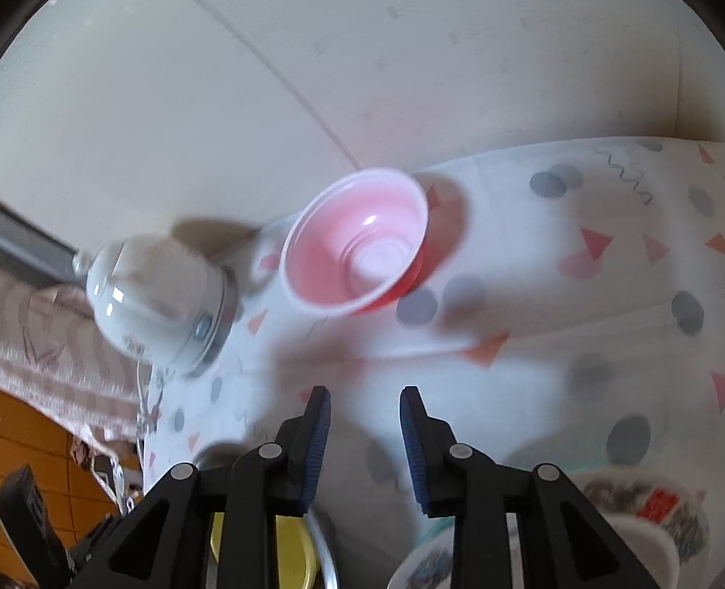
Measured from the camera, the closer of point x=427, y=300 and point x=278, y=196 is point x=427, y=300.
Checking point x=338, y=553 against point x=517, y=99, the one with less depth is point x=338, y=553.
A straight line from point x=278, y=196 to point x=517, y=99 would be 260 mm long.
